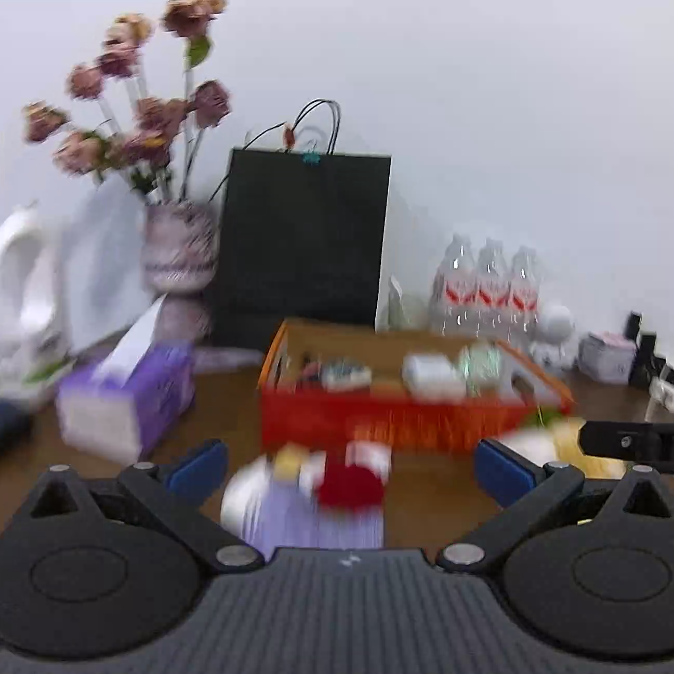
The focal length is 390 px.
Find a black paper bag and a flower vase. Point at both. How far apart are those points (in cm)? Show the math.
Black paper bag: pixel (302, 238), depth ~ 56.3 cm
Flower vase: pixel (180, 253), depth ~ 56.5 cm
Gap across the image ~ 20.0 cm
Depth gap = 56.5 - 56.3 = 0.2 cm
Total distance = sqrt(gap across the image**2 + depth gap**2) = sqrt(20.0**2 + 0.2**2) = 20.0 cm
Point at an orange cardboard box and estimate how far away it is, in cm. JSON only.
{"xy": [395, 425], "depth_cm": 35.8}
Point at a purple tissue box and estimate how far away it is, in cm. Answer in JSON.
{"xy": [130, 399], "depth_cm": 29.0}
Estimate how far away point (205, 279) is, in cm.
59.8
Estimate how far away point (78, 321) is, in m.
0.720
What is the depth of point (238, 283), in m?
0.575
